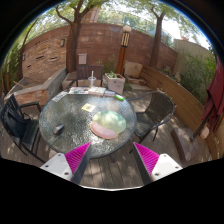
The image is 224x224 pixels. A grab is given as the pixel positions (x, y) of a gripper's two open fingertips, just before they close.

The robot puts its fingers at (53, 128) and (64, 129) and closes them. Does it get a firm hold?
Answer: Yes

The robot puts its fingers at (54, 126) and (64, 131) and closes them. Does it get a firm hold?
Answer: Yes

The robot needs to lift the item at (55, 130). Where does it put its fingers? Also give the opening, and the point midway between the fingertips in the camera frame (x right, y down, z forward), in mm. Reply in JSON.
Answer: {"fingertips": [[52, 129], [63, 133]], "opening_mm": 89, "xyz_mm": [-336, 121, 451]}

